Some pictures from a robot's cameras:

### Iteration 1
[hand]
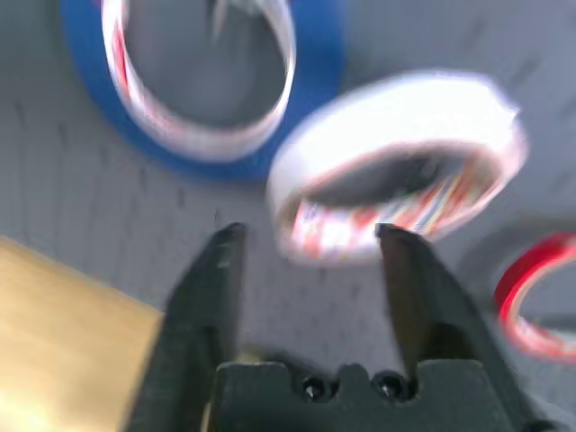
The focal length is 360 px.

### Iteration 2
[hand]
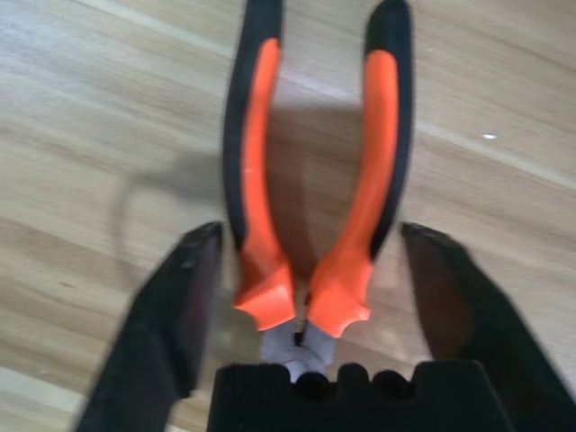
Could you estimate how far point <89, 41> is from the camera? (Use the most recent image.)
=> Somewhere near 0.117 m.
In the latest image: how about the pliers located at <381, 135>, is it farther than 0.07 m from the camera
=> Yes
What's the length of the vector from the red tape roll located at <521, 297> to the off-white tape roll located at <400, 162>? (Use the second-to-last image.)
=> I'd say 0.098 m.
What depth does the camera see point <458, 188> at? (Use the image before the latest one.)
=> Maybe 0.163 m.
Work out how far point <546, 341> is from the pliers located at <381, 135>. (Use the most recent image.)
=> approx 0.092 m
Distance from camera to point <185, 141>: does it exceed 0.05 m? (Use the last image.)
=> Yes
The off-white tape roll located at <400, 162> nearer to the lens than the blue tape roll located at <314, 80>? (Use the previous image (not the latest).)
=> No
